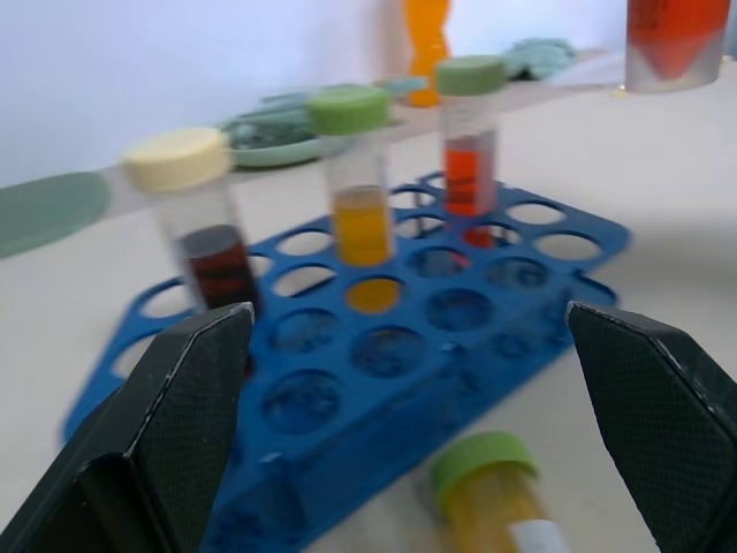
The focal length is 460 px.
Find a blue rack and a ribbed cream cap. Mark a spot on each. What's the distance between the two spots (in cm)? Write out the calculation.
Blue rack: at (354, 394), depth ≈ 14.9 cm
Ribbed cream cap: at (177, 160), depth ≈ 15.0 cm
Offset in the image plane ≈ 9.7 cm
Depth offset = 15.0 − 14.9 = 0.1 cm
Straight-line distance = √(offset in the image plane² + depth offset²) = √(9.7² + 0.1²) = 9.7 cm
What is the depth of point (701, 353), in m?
0.068
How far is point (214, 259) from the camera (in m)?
0.169
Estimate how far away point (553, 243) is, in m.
0.246
